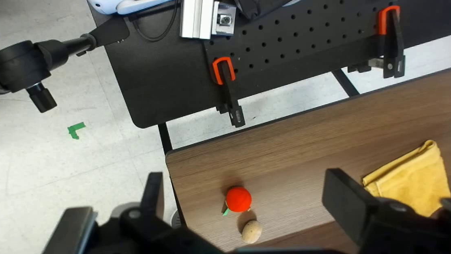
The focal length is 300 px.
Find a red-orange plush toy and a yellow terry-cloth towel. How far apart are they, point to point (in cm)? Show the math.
Red-orange plush toy: pixel (239, 196), depth: about 62.6 cm
Yellow terry-cloth towel: pixel (408, 181), depth: about 73.1 cm
Gap in the image plane: about 42.9 cm
Depth gap = 73.1 - 62.6 = 10.5 cm
Distance = sqrt(gap in the image plane^2 + depth gap^2) = sqrt(42.9^2 + 10.5^2) = 44.2 cm
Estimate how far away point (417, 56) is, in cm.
142.3
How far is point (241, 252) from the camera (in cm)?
9.3
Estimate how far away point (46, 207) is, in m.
1.398
